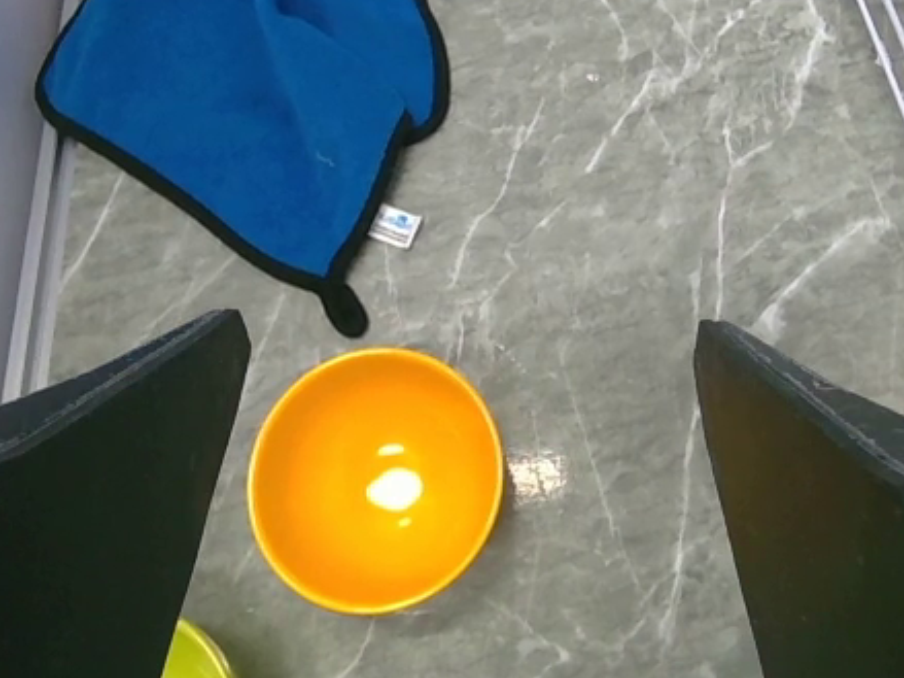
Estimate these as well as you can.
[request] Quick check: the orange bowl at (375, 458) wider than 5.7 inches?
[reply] no
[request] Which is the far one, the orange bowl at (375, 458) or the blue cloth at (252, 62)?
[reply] blue cloth
